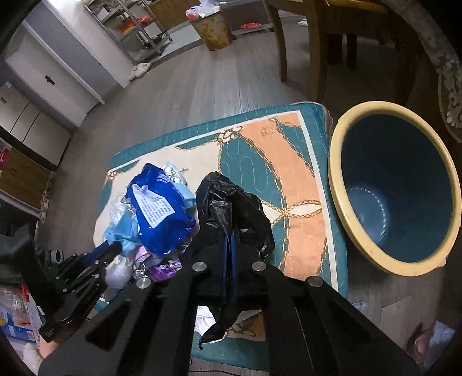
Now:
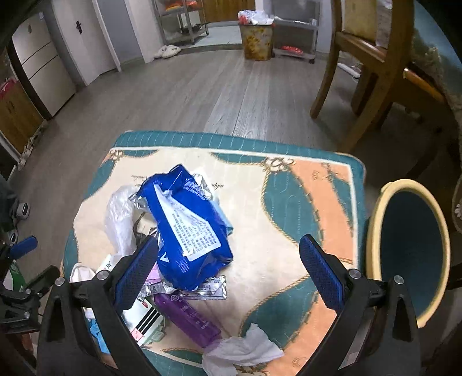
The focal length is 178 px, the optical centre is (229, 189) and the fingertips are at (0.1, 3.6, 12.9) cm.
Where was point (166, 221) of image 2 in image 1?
[138, 206]
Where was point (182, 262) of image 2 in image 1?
[149, 230]
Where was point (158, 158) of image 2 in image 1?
[140, 165]
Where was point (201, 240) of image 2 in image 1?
[159, 211]
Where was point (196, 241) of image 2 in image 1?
[155, 212]
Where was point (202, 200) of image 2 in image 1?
[165, 183]
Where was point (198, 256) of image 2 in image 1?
[158, 223]
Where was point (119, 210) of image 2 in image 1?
[116, 212]
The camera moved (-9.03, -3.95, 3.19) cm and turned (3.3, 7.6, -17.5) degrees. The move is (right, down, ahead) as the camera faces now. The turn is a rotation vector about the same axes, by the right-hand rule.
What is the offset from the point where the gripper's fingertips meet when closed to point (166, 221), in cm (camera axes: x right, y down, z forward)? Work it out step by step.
Match in image 1: (138, 206)
Lens distortion: too large to triangulate
Depth ≈ 16.7 cm
Right of the camera ≈ -6.2 cm
Down from the camera ≈ 3.2 cm
Offset = (right, down, depth) - fingertips = (-6.2, 3.2, 16.7) - (0.1, 3.6, 12.9) = (-6.3, -0.4, 3.8) cm
Between the fingers? no
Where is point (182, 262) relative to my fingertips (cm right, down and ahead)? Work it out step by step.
Match in image 1: (149, 230)
Lens distortion: too large to triangulate
Depth ≈ 14.5 cm
Right of the camera ≈ -4.1 cm
Down from the camera ≈ 6.4 cm
Offset = (right, down, depth) - fingertips = (-4.1, 6.4, 14.5) - (0.1, 3.6, 12.9) = (-4.2, 2.8, 1.6) cm
Between the fingers? no
